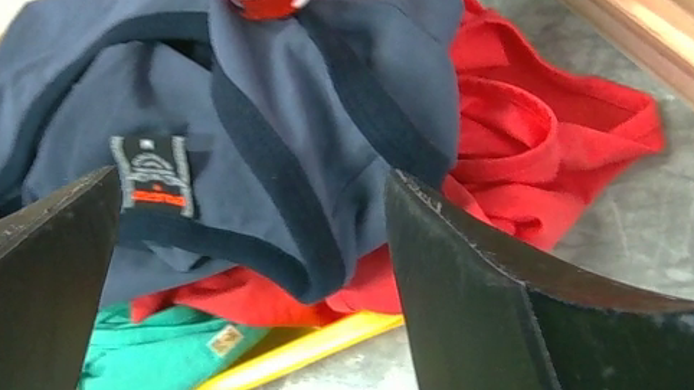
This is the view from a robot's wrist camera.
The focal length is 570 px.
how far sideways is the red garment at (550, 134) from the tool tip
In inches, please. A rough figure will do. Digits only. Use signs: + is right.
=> +5
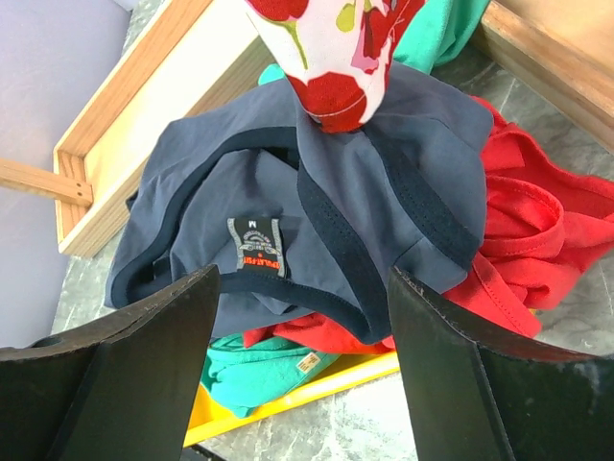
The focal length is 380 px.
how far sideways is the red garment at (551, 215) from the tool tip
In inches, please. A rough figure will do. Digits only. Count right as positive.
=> +6
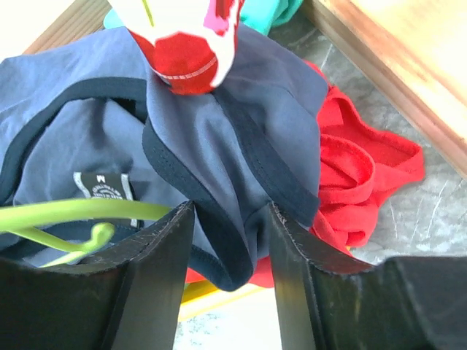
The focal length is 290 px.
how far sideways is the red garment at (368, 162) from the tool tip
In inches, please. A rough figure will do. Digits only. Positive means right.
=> +4
